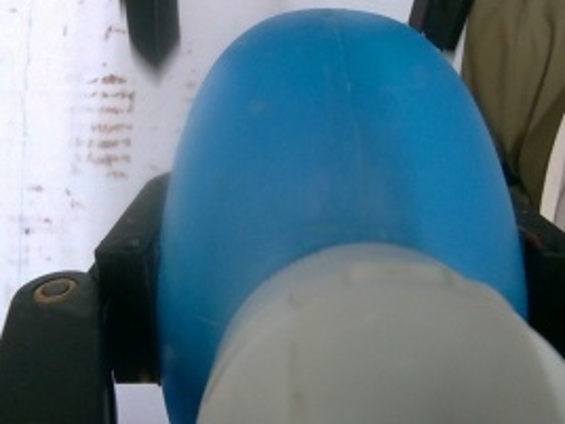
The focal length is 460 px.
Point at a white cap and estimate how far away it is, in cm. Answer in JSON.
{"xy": [367, 340], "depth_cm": 5.3}
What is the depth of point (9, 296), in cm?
33.0
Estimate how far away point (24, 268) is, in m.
0.328
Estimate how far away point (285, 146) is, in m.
0.075
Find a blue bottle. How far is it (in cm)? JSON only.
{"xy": [338, 150], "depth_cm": 7.4}
